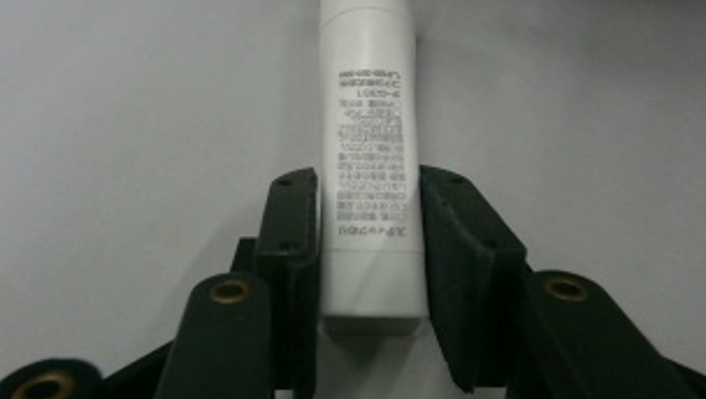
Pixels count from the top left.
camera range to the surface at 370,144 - 88 mm.
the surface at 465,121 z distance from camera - 132 mm.
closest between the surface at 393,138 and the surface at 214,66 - The surface at 393,138.
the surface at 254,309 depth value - 62 mm.
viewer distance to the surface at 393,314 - 78 mm.
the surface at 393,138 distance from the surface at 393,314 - 30 mm.
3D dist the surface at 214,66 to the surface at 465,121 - 71 mm.
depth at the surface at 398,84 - 93 mm.
